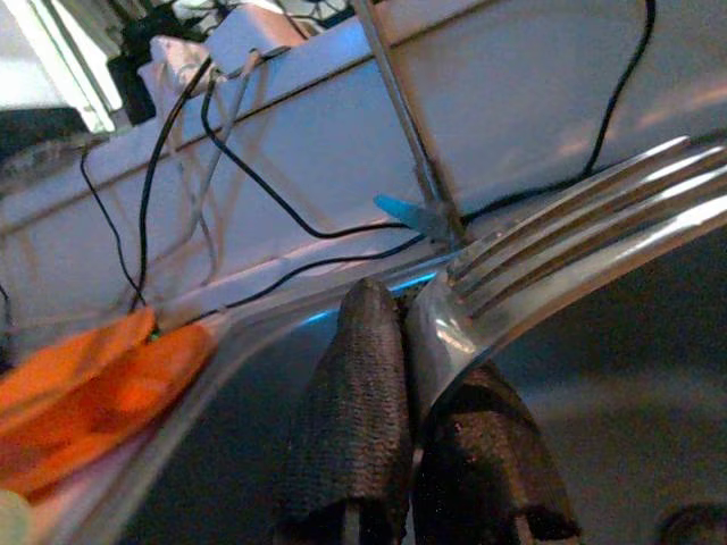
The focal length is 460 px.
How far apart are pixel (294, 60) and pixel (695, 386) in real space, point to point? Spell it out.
Four hundred sixty millimetres.
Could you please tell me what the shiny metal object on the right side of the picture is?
A fork
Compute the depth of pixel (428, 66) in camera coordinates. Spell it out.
Four hundred thirty millimetres.
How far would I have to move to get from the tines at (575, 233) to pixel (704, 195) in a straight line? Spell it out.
Seventeen millimetres.
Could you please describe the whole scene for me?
Two dark, textured gripper fingers are holding a shiny metal utensil above a dark surface with a pale rim. Black and light-coloured cables run along a pale wall or panel behind it. A bright orange object lies off to one side, and the view is tilted.
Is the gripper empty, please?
No, the gripper is holding something between its fingers.
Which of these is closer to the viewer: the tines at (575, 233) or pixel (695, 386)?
The tines at (575, 233).
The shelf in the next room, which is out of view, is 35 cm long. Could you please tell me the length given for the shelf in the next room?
35 cm
